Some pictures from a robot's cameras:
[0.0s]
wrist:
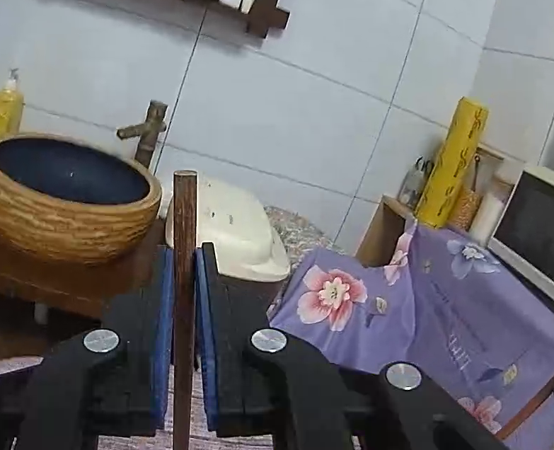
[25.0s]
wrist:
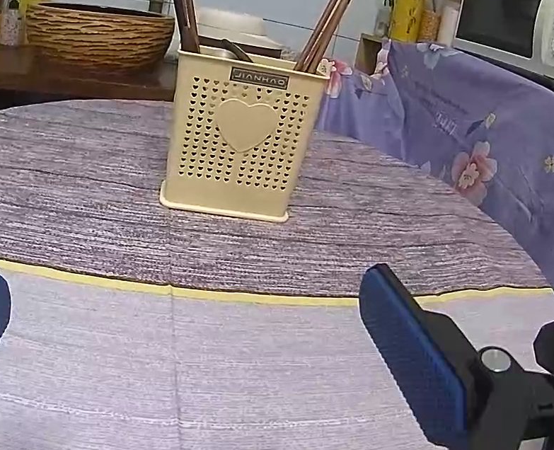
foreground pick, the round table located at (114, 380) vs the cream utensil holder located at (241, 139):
The round table.
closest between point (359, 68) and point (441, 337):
Point (441, 337).
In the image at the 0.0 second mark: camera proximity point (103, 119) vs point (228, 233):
Point (228, 233).
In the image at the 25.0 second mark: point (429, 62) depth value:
112.0 cm.
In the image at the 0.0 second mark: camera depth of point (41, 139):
85.9 cm.
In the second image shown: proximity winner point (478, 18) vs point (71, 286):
Point (71, 286).
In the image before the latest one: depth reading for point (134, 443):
46.5 cm.
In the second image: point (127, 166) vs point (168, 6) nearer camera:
Point (127, 166).
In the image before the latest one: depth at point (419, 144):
130.9 cm.
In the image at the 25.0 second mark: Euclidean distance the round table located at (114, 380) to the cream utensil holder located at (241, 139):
24.8 cm.
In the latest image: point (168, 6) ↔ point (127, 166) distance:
94.9 cm.
